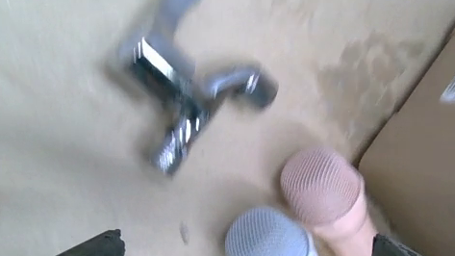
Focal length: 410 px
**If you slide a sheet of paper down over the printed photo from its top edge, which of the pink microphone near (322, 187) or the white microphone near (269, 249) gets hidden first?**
the pink microphone

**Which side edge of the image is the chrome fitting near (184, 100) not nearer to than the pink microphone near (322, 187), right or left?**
right

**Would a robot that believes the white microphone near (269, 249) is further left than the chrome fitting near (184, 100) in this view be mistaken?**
yes

